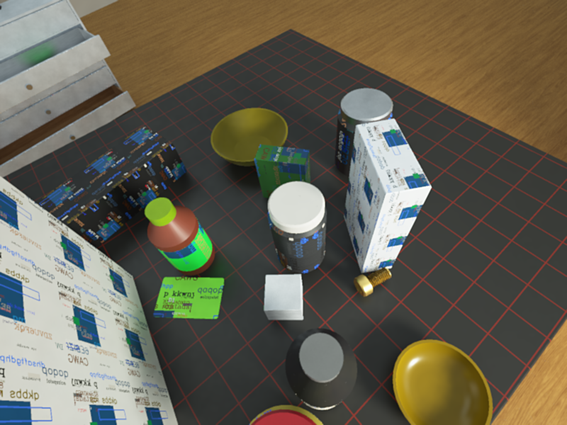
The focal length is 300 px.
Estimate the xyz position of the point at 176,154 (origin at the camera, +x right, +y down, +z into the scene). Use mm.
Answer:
(-173, -95, 492)

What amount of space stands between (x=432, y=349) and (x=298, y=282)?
161 millimetres

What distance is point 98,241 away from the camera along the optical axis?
45.5cm

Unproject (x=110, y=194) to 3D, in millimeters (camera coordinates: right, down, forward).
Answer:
(-247, -26, 432)

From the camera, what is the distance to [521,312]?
1.159 ft

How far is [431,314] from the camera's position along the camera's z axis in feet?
1.184

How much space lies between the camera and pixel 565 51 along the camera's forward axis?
5.808 feet

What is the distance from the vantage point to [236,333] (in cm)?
36.9

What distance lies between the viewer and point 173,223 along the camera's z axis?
1.124 ft

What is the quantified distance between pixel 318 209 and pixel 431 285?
0.189 meters

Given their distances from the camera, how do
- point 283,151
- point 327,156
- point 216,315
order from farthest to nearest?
point 327,156, point 283,151, point 216,315

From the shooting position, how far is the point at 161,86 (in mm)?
1959

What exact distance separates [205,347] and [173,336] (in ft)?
0.145

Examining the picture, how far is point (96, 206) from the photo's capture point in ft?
1.389

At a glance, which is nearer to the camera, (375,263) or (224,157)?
(375,263)

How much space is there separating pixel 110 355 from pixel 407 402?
0.291 m

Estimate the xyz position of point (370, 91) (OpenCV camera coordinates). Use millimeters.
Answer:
(120, -167, 418)

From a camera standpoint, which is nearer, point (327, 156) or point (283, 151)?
point (283, 151)

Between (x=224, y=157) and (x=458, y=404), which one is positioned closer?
(x=458, y=404)

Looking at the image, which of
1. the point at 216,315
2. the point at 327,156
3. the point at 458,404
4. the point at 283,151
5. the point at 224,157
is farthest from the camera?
the point at 327,156

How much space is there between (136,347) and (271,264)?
18.4 centimetres

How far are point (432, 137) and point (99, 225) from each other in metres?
0.550

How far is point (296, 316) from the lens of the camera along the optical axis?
14.12 inches
